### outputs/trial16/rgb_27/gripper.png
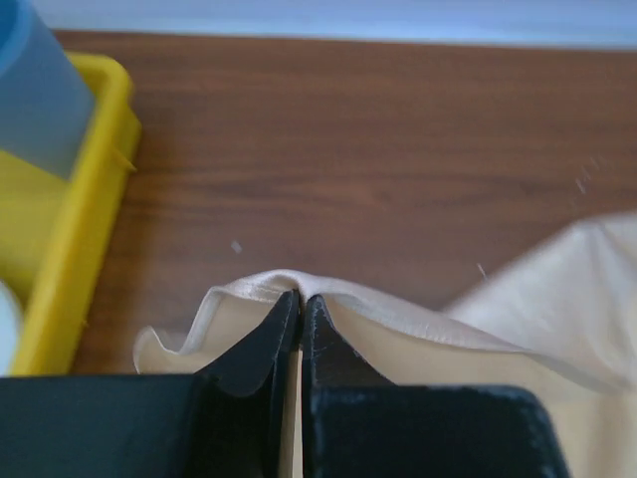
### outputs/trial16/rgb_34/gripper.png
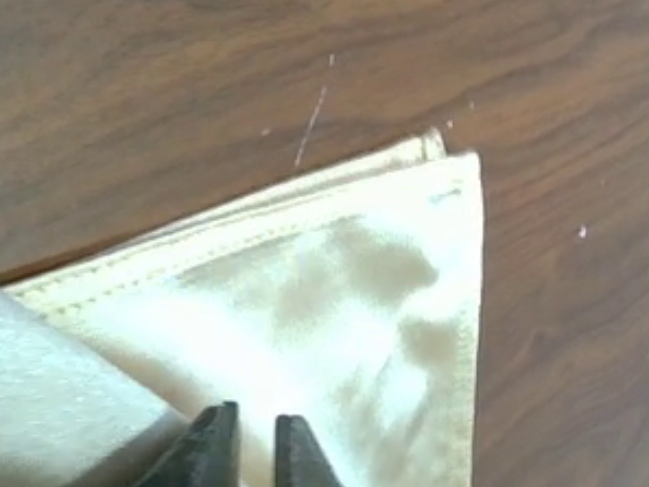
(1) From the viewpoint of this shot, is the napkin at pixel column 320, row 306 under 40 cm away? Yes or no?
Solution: Yes
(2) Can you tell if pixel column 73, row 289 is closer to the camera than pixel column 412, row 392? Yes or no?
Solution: Yes
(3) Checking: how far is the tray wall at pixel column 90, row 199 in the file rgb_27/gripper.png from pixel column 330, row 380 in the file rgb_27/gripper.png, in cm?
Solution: approx 25.5 cm
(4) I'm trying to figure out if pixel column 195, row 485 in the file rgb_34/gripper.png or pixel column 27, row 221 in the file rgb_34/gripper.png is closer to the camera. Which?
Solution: Pixel column 195, row 485 in the file rgb_34/gripper.png is nearer the lens.
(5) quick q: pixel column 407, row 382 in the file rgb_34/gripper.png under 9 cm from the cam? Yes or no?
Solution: No
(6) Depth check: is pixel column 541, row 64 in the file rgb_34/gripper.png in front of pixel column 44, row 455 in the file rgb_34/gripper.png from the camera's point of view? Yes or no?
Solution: No
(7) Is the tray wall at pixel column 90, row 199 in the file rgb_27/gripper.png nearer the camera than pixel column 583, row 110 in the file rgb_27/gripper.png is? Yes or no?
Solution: Yes
